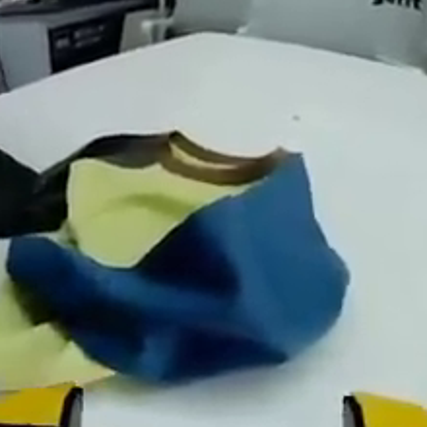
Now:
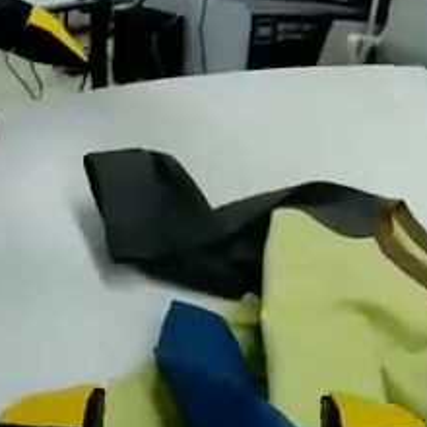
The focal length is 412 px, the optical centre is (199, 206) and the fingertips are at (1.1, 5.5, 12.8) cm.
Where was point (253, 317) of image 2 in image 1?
[71, 235]
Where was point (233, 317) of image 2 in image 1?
[58, 237]
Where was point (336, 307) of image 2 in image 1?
[133, 214]
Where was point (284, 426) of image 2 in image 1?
[100, 271]
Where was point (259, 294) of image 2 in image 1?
[69, 219]
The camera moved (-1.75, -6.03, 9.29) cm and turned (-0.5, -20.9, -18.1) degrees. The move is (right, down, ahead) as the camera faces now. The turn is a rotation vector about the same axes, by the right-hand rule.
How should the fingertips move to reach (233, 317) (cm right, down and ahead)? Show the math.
Same point in image 1: (58, 237)
Lens distortion: small
Without the rotation = (58, 237) rotated by (0.5, 20.9, 18.1) degrees = (209, 212)
Disparity in y = 212 − 317 = -105 px
Pixels from centre = 212 − 206 = 6 px
Depth = (focal length × move down − pixels from centre × move ahead) ÷ disparity = (412 × (-6.03) − 6 × 9.29) ÷ (-105) = (-2484.36 − 55.74) ÷ (-105) = -2540.1 ÷ (-105) = 24.2 cm
Right of the camera ≈ 2.1 cm
Down from the camera ≈ 6.7 cm
Offset = (right, down, depth) − fingertips = (2.1, 6.7, 24.2) − (1.1, 5.5, 12.8) = (1.0, 1.2, 11.4) cm
Would the fingertips close on that exact spot? no
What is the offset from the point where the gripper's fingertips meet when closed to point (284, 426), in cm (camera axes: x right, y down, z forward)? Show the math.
Same point in image 1: (100, 271)
Lens distortion: too large to triangulate
Estimated depth ≈ 13.4 cm
Right of the camera ≈ 3.1 cm
Down from the camera ≈ 8.1 cm
Offset = (right, down, depth) − fingertips = (3.1, 8.1, 13.4) − (1.1, 5.5, 12.8) = (2.0, 2.6, 0.6) cm
Would the fingertips close on that exact spot? no
